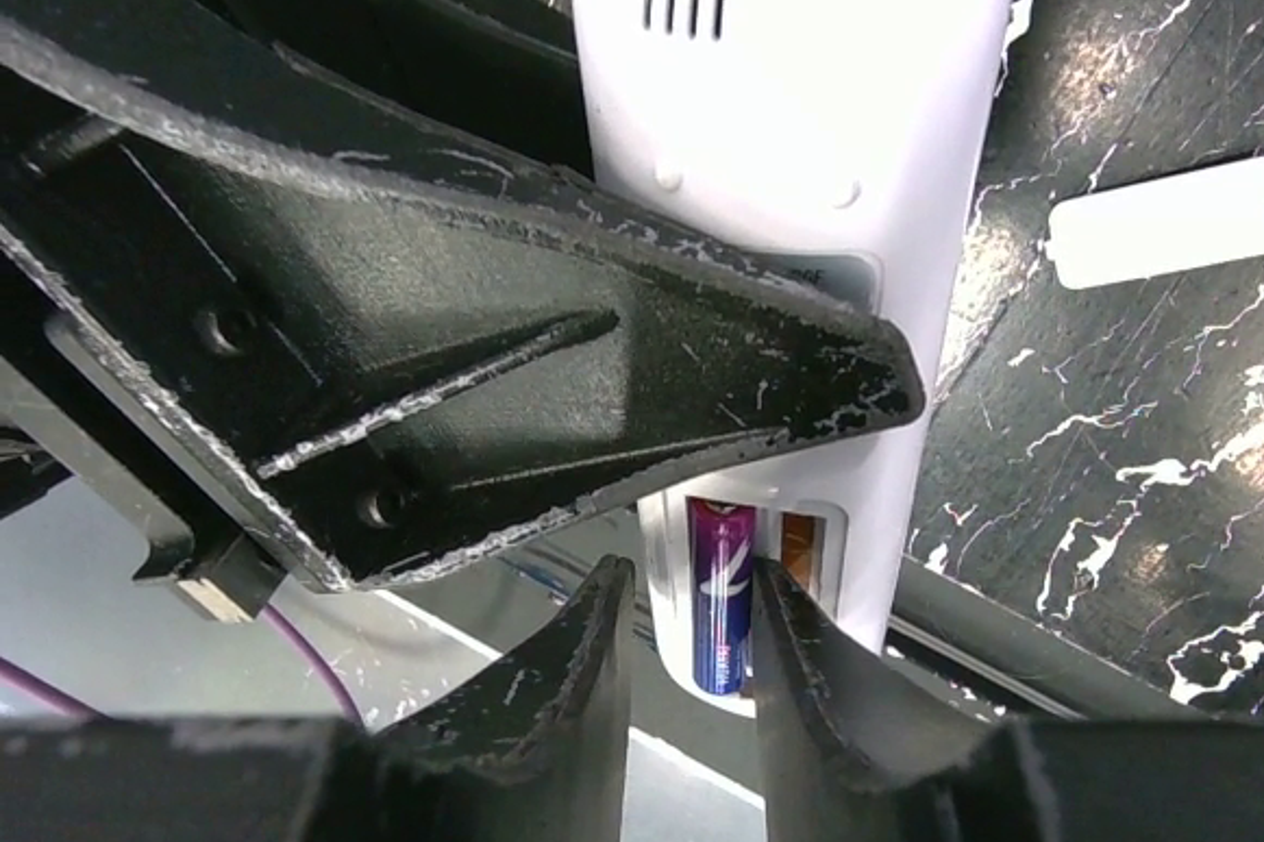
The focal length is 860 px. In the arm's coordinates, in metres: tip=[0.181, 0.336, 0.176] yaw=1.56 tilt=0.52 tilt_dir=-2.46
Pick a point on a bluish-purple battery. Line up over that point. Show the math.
Bluish-purple battery: at (721, 588)
Spot straight below the gripper: (694, 581)
Error right in the picture ≈ 0.007 m
Error up in the picture ≈ 0.005 m
Picture right, in the arm's axes = (cos(yaw), sin(yaw)) = (cos(1.56), sin(1.56)) = (0.011, 1.000)
Picture up, in the arm's axes = (-sin(yaw), cos(yaw)) = (-1.000, 0.011)
Move = error right × picture right + error up × picture up = 0.007 × (0.011, 1.000) + 0.005 × (-1.000, 0.011) = (-0.005, 0.007) m
Goal = tip + move = (0.181, 0.336) + (-0.005, 0.007) = (0.176, 0.343) m
Distance to move = √((-0.005)² + 0.007²) = 0.009 m
Lined up to begin with (within 0.02 m)? 0.009 < 0.02, so yes
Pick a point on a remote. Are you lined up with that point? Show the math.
Remote: at (803, 114)
Spot straight below the gripper: (694, 581)
Error right in the picture ≈ 0.022 m
Error up in the picture ≈ 0.078 m
Picture right, in the arm's axes = (cos(yaw), sin(yaw)) = (cos(1.56), sin(1.56)) = (0.011, 1.000)
Picture up, in the arm's axes = (-sin(yaw), cos(yaw)) = (-1.000, 0.011)
Move = error right × picture right + error up × picture up = 0.022 × (0.011, 1.000) + 0.078 × (-1.000, 0.011) = (-0.078, 0.023) m
Goal = tip + move = (0.181, 0.336) + (-0.078, 0.023) = (0.103, 0.359) m
Distance to move = √((-0.078)² + 0.023²) = 0.081 m
Lined up (within 0.02 m)? 0.081 ≥ 0.02, so no
